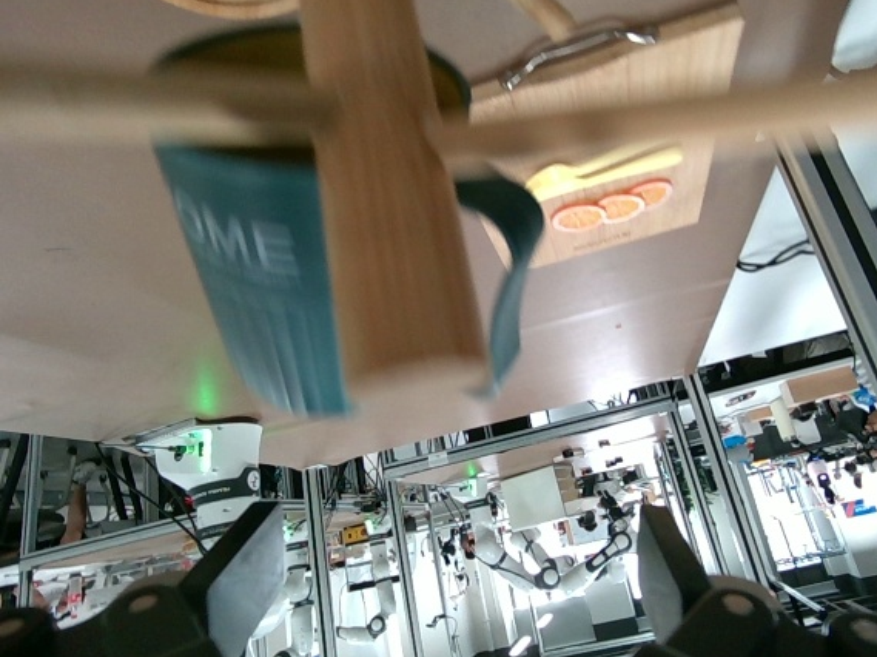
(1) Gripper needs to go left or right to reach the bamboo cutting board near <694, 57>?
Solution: right
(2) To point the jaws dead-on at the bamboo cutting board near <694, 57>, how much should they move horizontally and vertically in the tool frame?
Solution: right: 6.2 inches and up: 9.0 inches
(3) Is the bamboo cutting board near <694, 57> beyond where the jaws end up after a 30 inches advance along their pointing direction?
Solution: no
